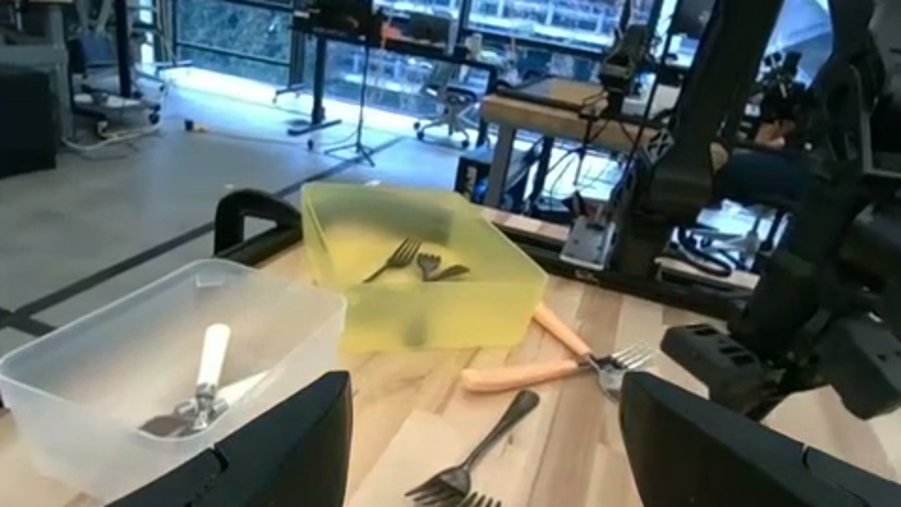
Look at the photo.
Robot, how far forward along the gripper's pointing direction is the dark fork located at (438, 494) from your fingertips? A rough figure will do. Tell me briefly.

8 inches forward.

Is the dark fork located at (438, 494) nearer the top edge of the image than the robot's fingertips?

No.

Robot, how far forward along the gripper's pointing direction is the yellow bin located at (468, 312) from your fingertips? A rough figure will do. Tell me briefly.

15 inches forward.

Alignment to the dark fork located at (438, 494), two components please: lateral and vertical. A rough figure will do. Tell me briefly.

Approximately 0 inches to the left and 7 inches down.

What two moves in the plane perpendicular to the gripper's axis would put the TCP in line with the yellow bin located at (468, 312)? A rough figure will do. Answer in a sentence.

The gripper should go 1 inch to the right and 5 inches down.

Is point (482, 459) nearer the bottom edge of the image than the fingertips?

Yes.

